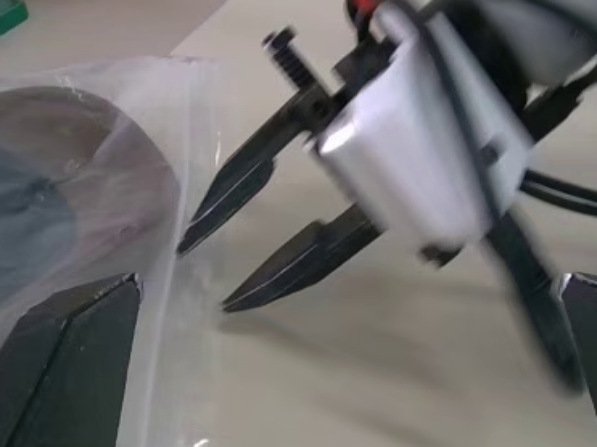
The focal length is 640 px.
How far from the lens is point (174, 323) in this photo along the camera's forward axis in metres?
0.254

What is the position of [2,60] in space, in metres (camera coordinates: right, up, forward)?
(-0.198, 0.109, 0.428)

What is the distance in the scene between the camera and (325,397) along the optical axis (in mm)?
231

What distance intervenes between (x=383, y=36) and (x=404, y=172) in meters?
0.049

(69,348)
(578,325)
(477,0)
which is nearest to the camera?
(69,348)

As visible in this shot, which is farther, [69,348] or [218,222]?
[218,222]

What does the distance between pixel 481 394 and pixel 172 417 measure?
0.373 ft

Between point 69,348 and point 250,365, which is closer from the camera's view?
point 69,348

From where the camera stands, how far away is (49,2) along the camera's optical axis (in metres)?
0.492

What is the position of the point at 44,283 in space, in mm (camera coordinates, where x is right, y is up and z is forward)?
(-96, -23, 239)

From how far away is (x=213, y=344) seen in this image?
0.814 ft

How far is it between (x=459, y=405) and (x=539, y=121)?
104 mm

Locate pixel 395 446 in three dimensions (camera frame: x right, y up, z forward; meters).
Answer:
(0.033, -0.078, 0.216)

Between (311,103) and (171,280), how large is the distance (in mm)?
101

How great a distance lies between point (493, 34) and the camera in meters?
0.199

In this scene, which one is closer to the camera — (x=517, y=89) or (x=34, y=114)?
(x=517, y=89)

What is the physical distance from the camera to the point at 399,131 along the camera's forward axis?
0.167 meters

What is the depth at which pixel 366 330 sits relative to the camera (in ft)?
0.831

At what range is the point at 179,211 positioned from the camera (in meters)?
0.275

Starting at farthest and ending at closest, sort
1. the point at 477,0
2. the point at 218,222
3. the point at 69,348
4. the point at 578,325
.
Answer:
the point at 218,222 > the point at 477,0 > the point at 578,325 > the point at 69,348

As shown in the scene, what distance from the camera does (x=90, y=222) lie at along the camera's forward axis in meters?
0.263

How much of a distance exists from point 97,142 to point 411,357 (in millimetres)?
175

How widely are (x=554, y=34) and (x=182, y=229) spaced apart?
16.1 cm
